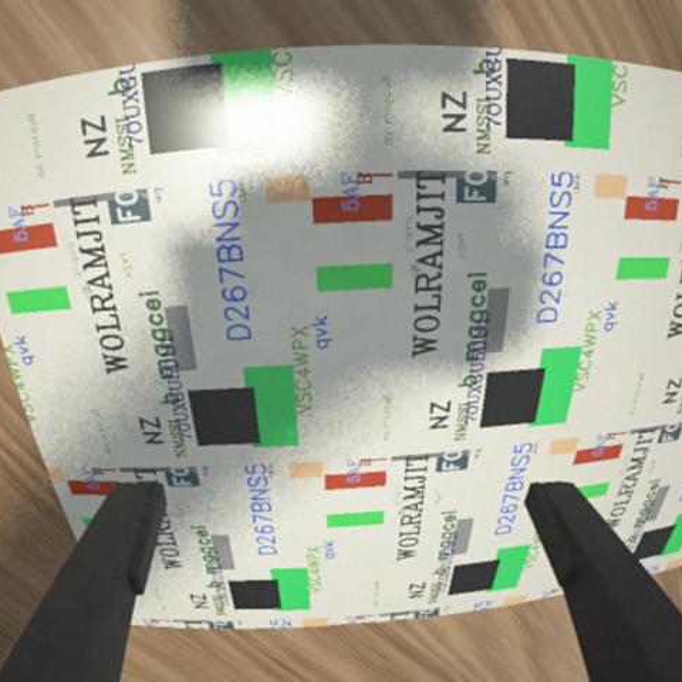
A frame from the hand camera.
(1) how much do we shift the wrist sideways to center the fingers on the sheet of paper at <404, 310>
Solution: 19 mm to the right.
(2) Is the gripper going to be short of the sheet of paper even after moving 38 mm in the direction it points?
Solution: Yep.
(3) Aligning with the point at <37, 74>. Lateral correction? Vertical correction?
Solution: 72 mm to the left, 69 mm up.
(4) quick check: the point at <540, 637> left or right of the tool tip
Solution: Right.
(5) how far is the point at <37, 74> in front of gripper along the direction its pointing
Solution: 64 mm.
